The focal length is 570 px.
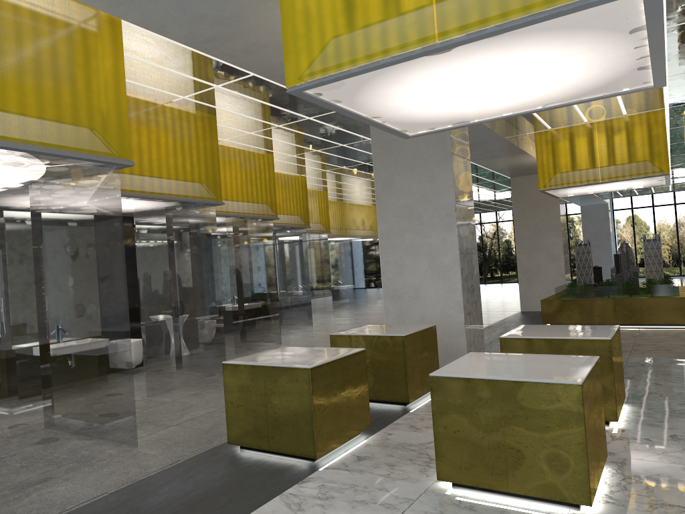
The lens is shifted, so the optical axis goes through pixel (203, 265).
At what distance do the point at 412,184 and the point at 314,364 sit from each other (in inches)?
257

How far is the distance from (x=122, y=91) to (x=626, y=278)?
697 inches

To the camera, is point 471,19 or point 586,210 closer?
point 471,19

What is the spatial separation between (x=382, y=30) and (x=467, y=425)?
3810 millimetres

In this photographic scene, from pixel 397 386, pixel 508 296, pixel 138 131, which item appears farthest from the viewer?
pixel 508 296

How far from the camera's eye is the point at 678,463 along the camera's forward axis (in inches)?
235

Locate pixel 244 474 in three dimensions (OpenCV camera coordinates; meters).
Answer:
(0.45, 2.37, 6.49)

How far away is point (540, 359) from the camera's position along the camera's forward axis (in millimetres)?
6107

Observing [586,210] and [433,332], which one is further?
[586,210]

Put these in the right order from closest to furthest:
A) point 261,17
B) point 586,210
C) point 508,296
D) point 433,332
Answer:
point 261,17, point 433,332, point 508,296, point 586,210

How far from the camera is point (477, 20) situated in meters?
4.77

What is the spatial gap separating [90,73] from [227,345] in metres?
12.2

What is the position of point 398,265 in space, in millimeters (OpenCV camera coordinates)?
(4088, -7, 11995)

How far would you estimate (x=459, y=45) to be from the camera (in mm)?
4942

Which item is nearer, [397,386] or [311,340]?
[397,386]

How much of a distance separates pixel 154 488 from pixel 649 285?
16.5 m

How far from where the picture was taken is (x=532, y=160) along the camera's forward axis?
1906 centimetres

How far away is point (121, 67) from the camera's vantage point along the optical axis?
310 inches

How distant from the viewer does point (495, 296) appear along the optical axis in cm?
3186

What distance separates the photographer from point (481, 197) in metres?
35.1

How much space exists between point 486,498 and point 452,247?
6819 mm

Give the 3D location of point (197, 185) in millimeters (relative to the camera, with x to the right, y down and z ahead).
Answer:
(-126, -1749, 12385)

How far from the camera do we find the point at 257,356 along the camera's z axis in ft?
25.1
